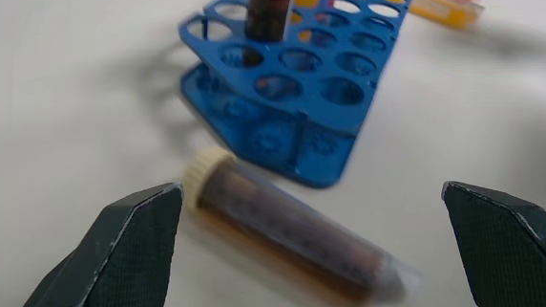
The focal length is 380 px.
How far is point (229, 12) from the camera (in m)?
0.28
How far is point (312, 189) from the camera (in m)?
0.22
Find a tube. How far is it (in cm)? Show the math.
Position in the image: (226, 194)
Opposite edges: (187, 169), (397, 302)
Span in pixels = √((397 − 187)² + (302 − 169)²) = 249 px
Physical span ≈ 12.0 cm
Distance from the camera = focal length × physical span / span in pixels = 380 × 12.0 / 249 = 18.3 cm
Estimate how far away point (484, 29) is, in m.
0.45
